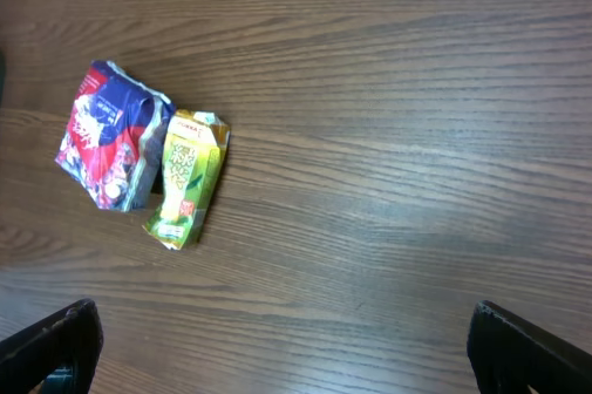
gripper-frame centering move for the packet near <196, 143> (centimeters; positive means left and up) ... (+8.7, -5.2)
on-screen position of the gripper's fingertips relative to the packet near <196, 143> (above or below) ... below
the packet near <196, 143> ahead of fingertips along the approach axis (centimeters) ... 28.6
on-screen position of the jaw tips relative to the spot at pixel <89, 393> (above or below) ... above
